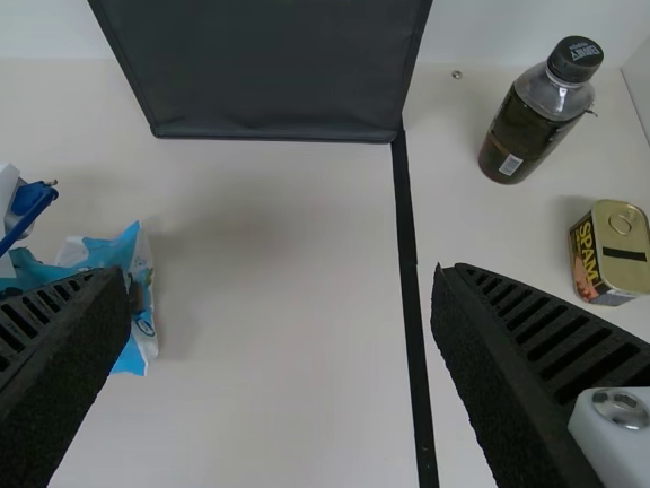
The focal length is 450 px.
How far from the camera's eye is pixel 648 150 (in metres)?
0.56

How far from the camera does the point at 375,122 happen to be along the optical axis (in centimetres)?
51.8

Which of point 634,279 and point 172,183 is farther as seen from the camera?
point 172,183

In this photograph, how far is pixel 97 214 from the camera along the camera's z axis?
1.597ft

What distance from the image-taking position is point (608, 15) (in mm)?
554

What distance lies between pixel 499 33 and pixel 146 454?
2.053 feet

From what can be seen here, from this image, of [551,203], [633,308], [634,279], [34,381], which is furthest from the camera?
[551,203]

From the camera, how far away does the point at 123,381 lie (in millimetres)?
411

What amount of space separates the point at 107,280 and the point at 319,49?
0.38 m

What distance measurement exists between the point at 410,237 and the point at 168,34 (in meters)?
0.32

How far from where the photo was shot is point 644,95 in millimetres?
576

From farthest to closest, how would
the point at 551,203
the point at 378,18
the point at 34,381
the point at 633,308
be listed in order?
the point at 551,203 → the point at 633,308 → the point at 378,18 → the point at 34,381

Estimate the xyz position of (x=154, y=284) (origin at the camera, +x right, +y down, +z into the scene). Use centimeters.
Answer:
(-17.8, 4.2, 45.4)

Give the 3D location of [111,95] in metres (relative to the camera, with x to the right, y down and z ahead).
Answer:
(-0.276, -0.192, 0.563)

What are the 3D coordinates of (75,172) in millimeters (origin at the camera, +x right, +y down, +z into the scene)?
(-294, -84, 510)

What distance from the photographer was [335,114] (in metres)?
0.51

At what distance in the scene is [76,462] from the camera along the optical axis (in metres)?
0.38

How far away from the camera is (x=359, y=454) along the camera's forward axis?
0.39 meters

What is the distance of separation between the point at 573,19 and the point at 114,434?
0.69 metres

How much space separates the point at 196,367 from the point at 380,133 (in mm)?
331

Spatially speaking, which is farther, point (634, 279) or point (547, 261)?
point (547, 261)

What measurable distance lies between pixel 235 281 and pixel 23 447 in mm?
394
